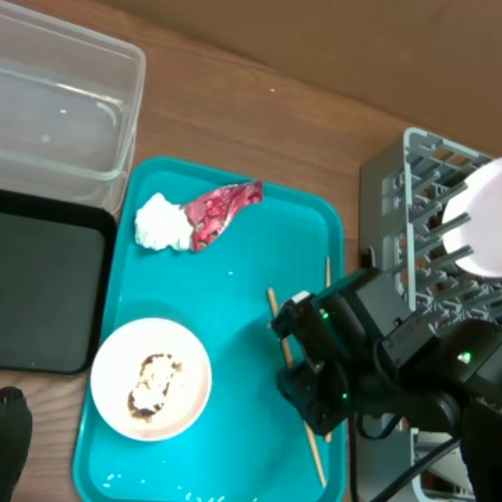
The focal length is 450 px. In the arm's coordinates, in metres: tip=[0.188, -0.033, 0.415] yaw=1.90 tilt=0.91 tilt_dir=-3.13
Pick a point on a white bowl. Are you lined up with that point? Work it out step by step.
White bowl: at (152, 335)
Where the gripper would land if it went straight down: (91, 434)
Offset right in the image ≈ 0.048 m
Offset up in the image ≈ 0.100 m
Image right, in the arm's axes = (cos(yaw), sin(yaw)) = (cos(1.90), sin(1.90)) = (-0.323, 0.946)
Image up, in the arm's axes = (-sin(yaw), cos(yaw)) = (-0.946, -0.323)
Move = offset right * image right + offset up * image up = 0.048 * (-0.323, 0.946) + 0.100 * (-0.946, -0.323) = (-0.110, 0.013) m
Goal = tip + move = (0.188, -0.033) + (-0.110, 0.013) = (0.078, -0.020) m
Length of the move = sqrt((-0.110)^2 + 0.013^2) = 0.111 m
Lined up (within 0.02 m)? 0.111 >= 0.02, so no
